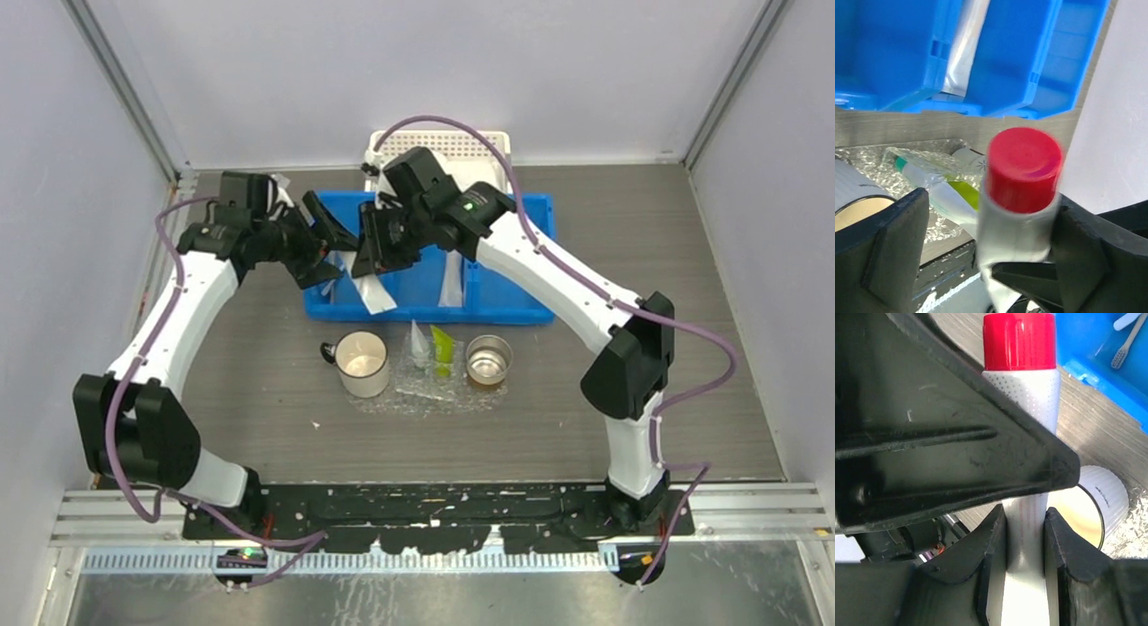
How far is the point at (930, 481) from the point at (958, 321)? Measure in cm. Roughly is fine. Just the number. 41
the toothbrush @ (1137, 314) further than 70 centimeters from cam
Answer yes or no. No.
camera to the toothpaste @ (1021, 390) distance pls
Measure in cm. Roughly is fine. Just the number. 11
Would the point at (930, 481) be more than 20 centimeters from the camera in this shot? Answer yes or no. No.
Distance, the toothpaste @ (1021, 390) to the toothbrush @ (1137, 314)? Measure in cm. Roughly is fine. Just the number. 25
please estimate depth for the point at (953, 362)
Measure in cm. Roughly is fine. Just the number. 9
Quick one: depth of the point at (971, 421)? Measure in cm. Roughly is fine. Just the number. 10
